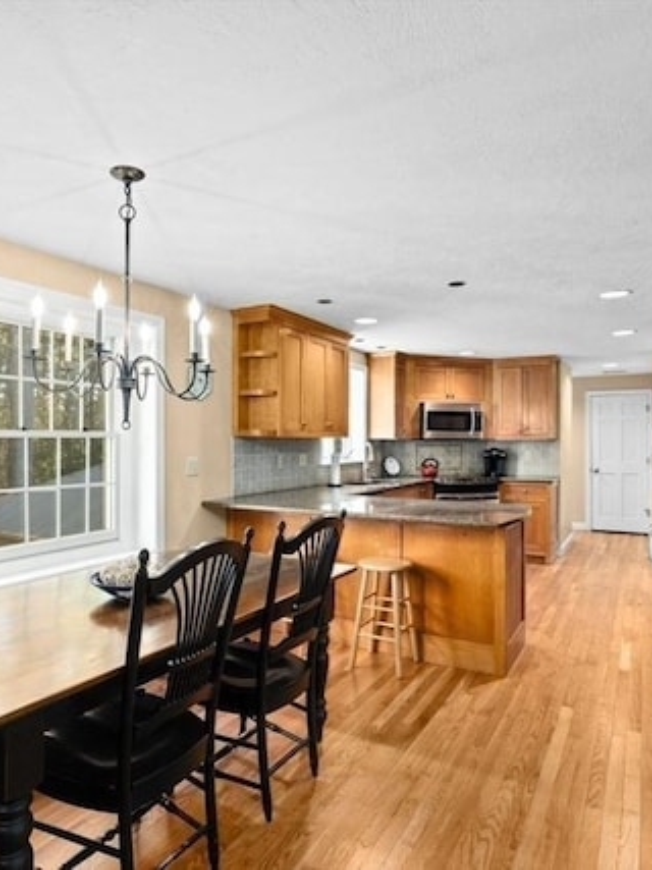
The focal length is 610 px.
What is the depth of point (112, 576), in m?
2.172
